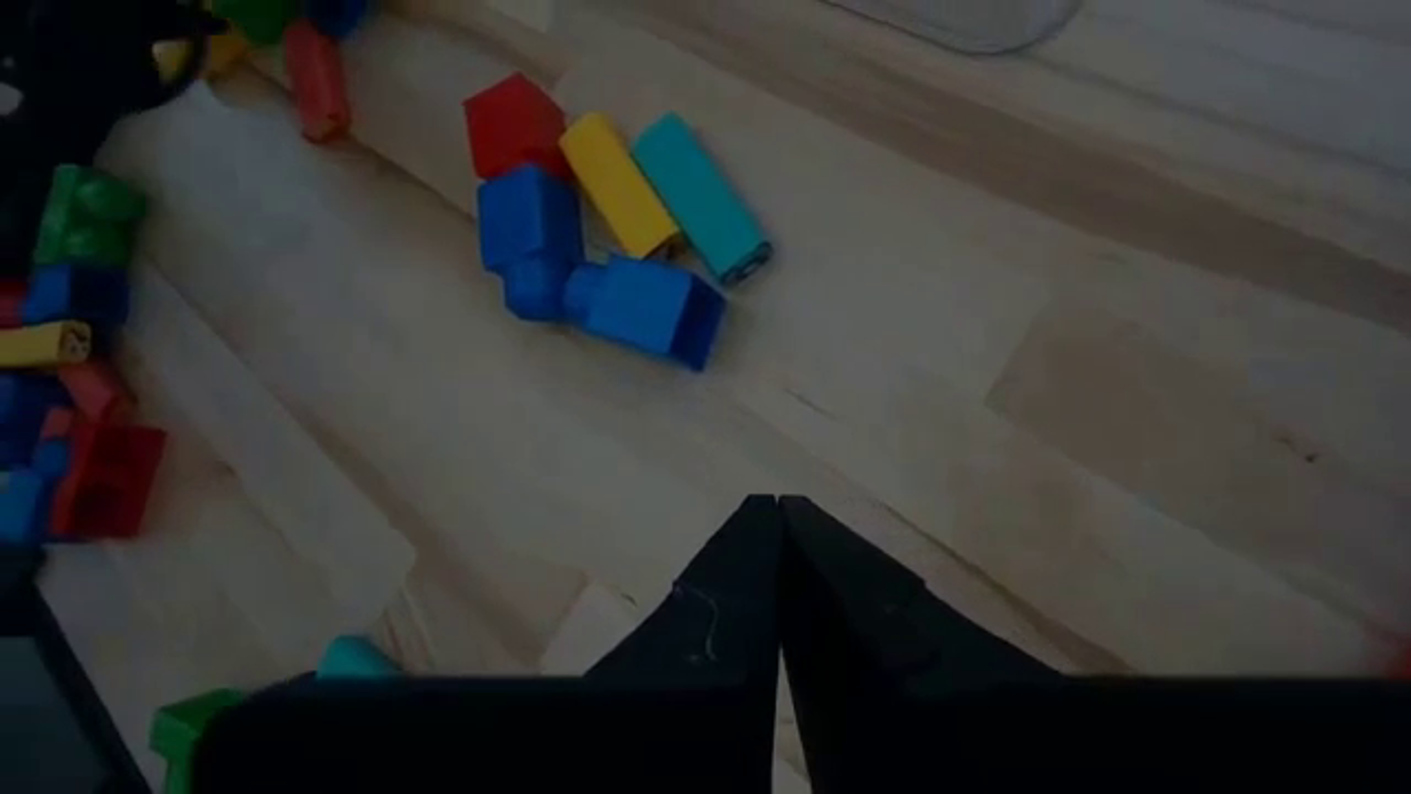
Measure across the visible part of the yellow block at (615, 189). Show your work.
Actual size ~ 2.3 cm
Edges: (594, 204), (640, 174)
Size in the image = sqrt((640 - 594)**2 + (204 - 174)**2) = 55 px
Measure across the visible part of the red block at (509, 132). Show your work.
Actual size ~ 4.2 cm
Edges: (470, 138), (566, 124)
Size in the image = sqrt((566 - 470)**2 + (138 - 124)**2) = 97 px
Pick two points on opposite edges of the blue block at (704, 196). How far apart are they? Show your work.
Actual size ~ 2.5 cm
Edges: (675, 218), (727, 180)
Size in the image = sqrt((727 - 675)**2 + (218 - 180)**2) = 64 px
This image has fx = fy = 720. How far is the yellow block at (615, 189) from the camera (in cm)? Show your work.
Distance from the camera = focal length * actual size / size in the image = 720 * 2.3 / 55 = 30.1 cm
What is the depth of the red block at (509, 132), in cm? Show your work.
Distance from the camera = focal length * actual size / size in the image = 720 * 4.2 / 97 = 31.2 cm
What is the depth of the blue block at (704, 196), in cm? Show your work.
Distance from the camera = focal length * actual size / size in the image = 720 * 2.5 / 64 = 28.1 cm
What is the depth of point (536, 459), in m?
0.306
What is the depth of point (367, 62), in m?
0.393
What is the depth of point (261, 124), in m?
0.421
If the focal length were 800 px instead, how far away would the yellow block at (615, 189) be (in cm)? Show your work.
Distance from the camera = focal length * actual size / size in the image = 800 * 2.3 / 55 = 33.5 cm
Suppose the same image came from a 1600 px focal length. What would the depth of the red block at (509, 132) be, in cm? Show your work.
Distance from the camera = focal length * actual size / size in the image = 1600 * 4.2 / 97 = 69.3 cm
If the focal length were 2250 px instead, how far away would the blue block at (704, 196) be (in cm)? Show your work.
Distance from the camera = focal length * actual size / size in the image = 2250 * 2.5 / 64 = 87.9 cm
